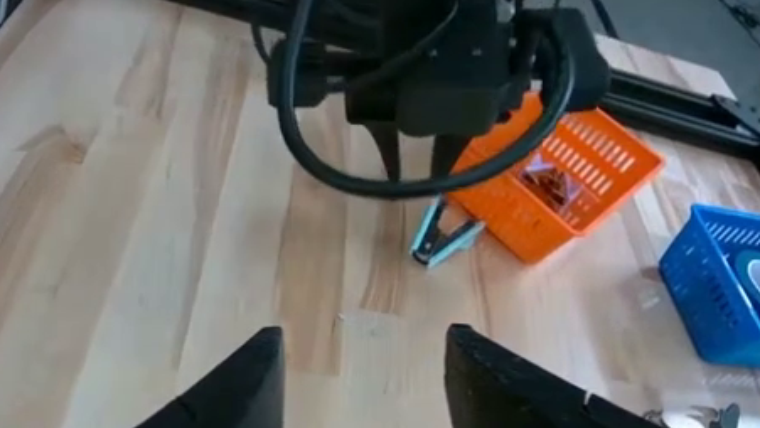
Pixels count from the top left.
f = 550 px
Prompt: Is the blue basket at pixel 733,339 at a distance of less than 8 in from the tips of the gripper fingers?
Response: No.

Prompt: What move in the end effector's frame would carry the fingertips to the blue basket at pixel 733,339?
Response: Right 10.3 in, down 4.7 in, forward 8.8 in.

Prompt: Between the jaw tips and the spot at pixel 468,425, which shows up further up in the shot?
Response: The jaw tips.

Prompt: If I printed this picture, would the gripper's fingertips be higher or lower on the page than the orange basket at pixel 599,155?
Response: Lower.

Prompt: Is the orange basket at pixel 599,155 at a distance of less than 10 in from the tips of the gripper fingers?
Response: No.

